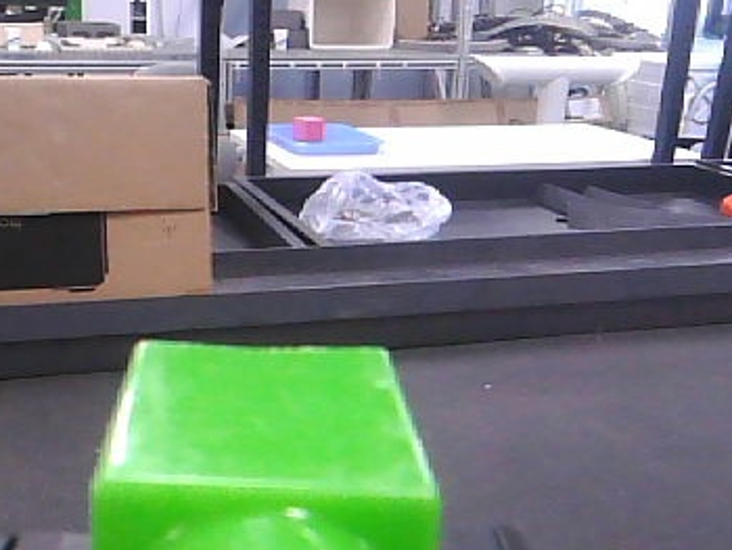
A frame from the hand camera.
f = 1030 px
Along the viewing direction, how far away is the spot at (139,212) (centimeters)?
About 98.3 cm.
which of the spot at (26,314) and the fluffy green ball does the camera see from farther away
Not in view.
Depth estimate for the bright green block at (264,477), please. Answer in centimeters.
About 9.2 cm.
